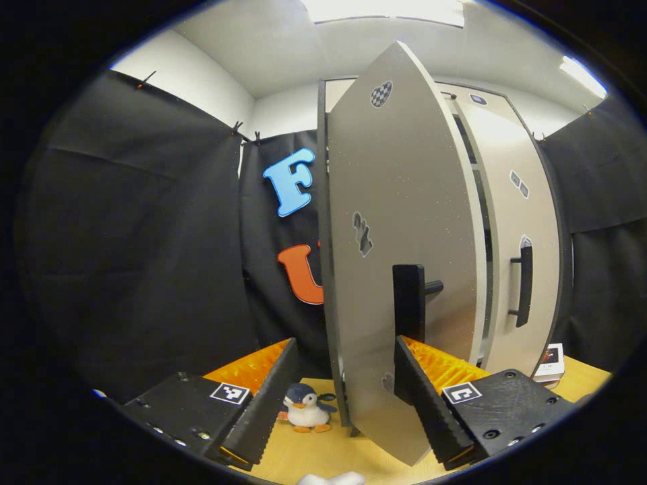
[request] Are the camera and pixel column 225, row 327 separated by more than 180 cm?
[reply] no
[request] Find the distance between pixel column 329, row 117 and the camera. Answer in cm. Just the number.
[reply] 37.1
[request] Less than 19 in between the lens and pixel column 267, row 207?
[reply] no
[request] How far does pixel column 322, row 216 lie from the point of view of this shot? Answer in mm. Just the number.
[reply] 359
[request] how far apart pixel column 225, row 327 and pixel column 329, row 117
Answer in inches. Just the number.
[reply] 34.5
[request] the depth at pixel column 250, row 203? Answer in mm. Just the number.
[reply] 986
